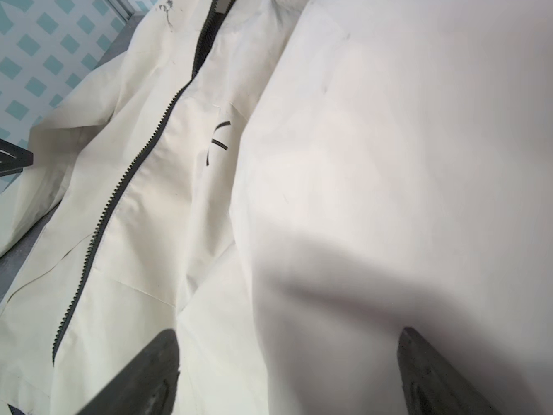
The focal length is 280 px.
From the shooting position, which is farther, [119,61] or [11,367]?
[119,61]

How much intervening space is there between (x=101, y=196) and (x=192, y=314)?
0.302 meters

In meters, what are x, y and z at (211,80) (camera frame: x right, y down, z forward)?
(-0.064, -0.118, 0.273)

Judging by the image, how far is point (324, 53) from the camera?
0.453ft

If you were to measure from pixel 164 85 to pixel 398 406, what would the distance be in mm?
373

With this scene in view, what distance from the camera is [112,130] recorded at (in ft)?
1.363

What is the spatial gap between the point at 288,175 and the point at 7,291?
1.753ft

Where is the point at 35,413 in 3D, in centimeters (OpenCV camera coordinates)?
(-26.6, 21.2, 33.2)

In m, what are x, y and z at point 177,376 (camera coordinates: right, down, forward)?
(-0.034, 0.054, 0.101)

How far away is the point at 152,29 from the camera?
374 millimetres

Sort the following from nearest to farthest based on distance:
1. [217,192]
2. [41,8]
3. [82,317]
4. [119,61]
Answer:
1. [217,192]
2. [82,317]
3. [119,61]
4. [41,8]

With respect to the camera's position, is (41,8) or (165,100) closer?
(165,100)

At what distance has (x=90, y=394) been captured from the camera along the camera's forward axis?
0.237 meters

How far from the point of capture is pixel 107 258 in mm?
251

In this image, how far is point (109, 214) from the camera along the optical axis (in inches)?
10.23

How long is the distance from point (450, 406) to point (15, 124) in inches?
33.34

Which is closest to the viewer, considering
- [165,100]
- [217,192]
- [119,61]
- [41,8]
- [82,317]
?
[217,192]

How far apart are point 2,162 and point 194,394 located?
0.343 meters

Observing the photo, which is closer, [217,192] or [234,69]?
[217,192]

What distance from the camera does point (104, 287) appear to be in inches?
9.72

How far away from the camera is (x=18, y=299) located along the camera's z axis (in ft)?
1.352

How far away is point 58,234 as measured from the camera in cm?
42.3

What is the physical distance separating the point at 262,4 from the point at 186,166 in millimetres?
169
